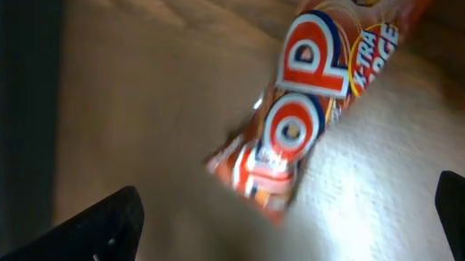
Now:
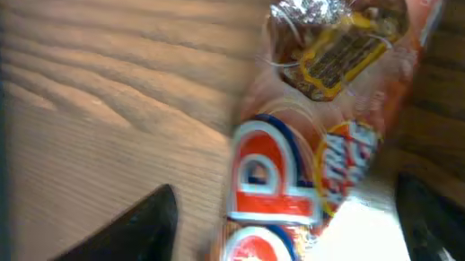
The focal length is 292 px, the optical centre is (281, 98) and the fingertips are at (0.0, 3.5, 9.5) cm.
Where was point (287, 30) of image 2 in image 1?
out of view
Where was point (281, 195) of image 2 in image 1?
[320, 72]
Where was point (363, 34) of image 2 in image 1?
out of view
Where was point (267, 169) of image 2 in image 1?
[313, 51]
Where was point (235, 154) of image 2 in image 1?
[288, 40]
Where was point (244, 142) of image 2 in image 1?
[299, 29]
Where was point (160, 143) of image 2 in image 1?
[210, 40]
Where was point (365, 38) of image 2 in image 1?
out of view
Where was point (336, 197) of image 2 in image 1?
[361, 80]
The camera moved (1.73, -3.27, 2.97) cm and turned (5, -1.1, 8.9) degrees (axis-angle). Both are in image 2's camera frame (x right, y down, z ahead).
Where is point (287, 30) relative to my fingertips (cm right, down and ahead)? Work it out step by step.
Same point in image 1: out of view, so can't triangulate
Depth by eye ≈ 8.7 cm
Right of the camera = (x − centre x) × depth / focal length = (287 − 281) × 8.7 / 292 = 0.2 cm
Down from the camera = (y − centre y) × depth / focal length = (30 − 98) × 8.7 / 292 = -2.0 cm
Offset = (right, down, depth) − fingertips = (0.2, -2.0, 8.7) − (0.0, 3.5, 9.5) = (0.2, -5.5, -0.8) cm
Between the fingers? no
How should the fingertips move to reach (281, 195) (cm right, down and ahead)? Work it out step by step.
Same point in image 1: (320, 72)
Lens distortion: small
Corrected for the turn = (320, 72) rotated by (-5, 1.1, -8.9) degrees = (323, 91)
Shift in y = 91 − 195 = -104 px
Pixels from centre = 91 − 98 = -7 px
Depth = (focal length × move down − pixels from centre × move ahead) / shift = (292 × (-3.27) − (-7) × 2.97) / (-104) = (-954.84 − (-20.79)) / (-104) = -934.05 / (-104) = 9.0 cm
Right of the camera = (x − centre x) × depth / focal length = (281 − 281) × 9.0 / 292 = 0.0 cm
Down from the camera = (y − centre y) × depth / focal length = (195 − 98) × 9.0 / 292 = 3.0 cm
Offset = (right, down, depth) − fingertips = (0.0, 3.0, 9.0) − (0.0, 3.5, 9.5) = (0.0, -0.5, -0.5) cm
Between the fingers? yes
